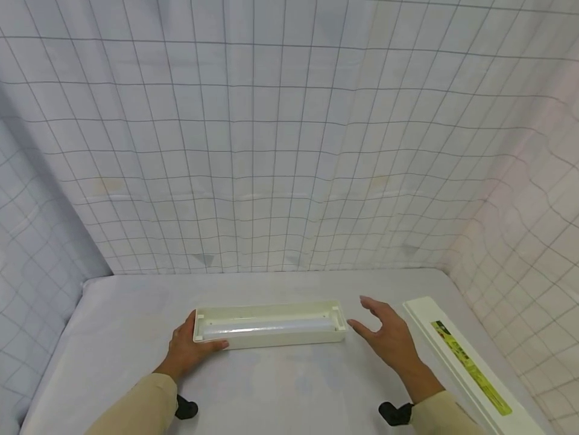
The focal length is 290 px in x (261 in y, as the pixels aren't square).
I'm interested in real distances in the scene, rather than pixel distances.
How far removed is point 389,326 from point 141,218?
56.9cm

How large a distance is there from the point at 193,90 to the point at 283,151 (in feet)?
0.659

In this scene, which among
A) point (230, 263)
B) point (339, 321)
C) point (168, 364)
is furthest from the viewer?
point (230, 263)

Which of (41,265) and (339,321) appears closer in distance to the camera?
(41,265)

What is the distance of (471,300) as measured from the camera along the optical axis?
2.589 feet

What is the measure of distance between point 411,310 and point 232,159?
0.597 metres

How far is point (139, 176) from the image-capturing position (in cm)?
56.0

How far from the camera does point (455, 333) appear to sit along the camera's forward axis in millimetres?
722

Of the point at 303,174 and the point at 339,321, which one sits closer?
the point at 303,174

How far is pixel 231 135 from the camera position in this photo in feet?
1.751

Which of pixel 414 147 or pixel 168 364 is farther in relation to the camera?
pixel 414 147

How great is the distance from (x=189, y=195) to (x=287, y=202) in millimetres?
218

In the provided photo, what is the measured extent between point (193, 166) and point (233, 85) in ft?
0.614

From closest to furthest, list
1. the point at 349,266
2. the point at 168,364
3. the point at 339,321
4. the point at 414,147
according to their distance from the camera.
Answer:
the point at 168,364 < the point at 414,147 < the point at 339,321 < the point at 349,266

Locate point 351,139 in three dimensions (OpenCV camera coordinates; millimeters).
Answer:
(120, -168, 574)

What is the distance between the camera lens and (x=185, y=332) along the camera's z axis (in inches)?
24.24

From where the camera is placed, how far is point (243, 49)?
442mm

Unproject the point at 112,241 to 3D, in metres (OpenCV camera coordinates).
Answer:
(-0.428, 0.064, 0.669)

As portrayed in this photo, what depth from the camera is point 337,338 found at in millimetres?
687

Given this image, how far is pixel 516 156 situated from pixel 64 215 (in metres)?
0.976

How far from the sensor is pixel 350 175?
631mm

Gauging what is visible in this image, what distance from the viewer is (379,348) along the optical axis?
534mm

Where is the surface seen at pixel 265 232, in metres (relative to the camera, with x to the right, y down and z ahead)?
(-0.061, 0.042, 0.721)
